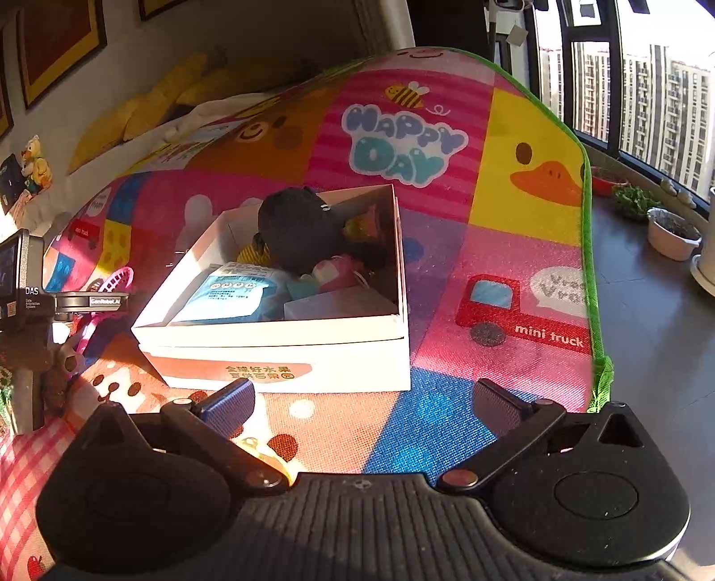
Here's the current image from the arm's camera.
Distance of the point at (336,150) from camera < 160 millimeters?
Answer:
No.
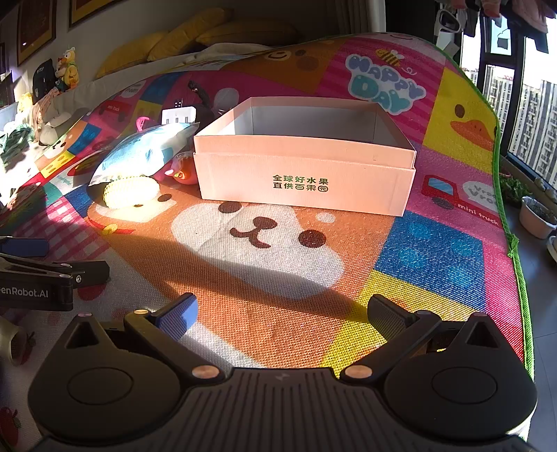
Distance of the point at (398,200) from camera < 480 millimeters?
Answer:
Yes.
